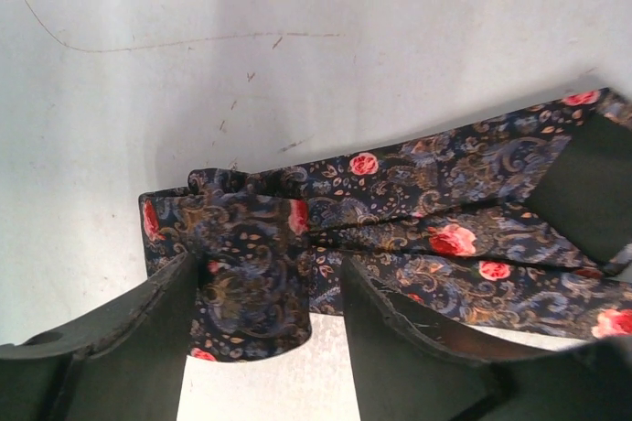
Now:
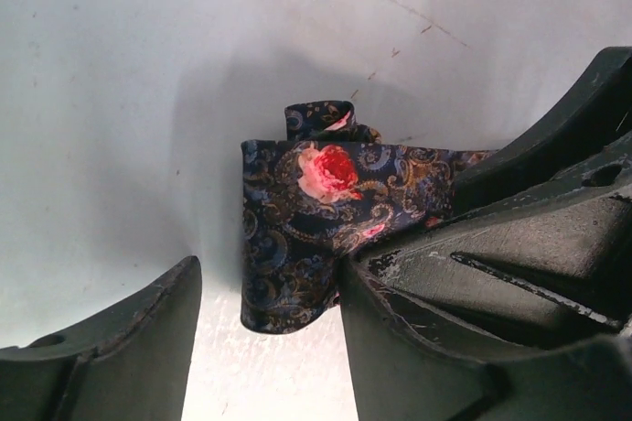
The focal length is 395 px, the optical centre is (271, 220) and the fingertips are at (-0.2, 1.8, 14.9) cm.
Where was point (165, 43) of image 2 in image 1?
[87, 140]
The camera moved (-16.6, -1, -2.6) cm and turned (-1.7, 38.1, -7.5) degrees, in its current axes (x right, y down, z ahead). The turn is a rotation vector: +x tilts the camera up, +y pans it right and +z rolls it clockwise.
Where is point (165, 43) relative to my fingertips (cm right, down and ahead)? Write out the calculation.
Match in image 1: (87, 140)
Lens distortion: small
With the camera's turn undone = (87, 140) rotated by (1.7, -38.1, 7.5) degrees = (-476, -33)
Shift in x = -476 − 165 = -641 px
Pixels from centre = -476 − 271 = -747 px
Depth = (focal length × move right − pixels from centre × move ahead) / shift = (395 × (-16.6) − (-747) × (-2.6)) / (-641) = (-6557 − 1942.2) / (-641) = -8499.2 / (-641) = 13.3 cm
Right of the camera = (x − centre x) × depth / focal length = (165 − 271) × 13.3 / 395 = -3.6 cm
Down from the camera = (y − centre y) × depth / focal length = (43 − 220) × 13.3 / 395 = -6.0 cm
Offset = (right, down, depth) − fingertips = (-3.6, -6.0, 13.3) − (-0.2, 1.8, 14.9) = (-3.4, -7.8, -1.6) cm
Between the fingers? no
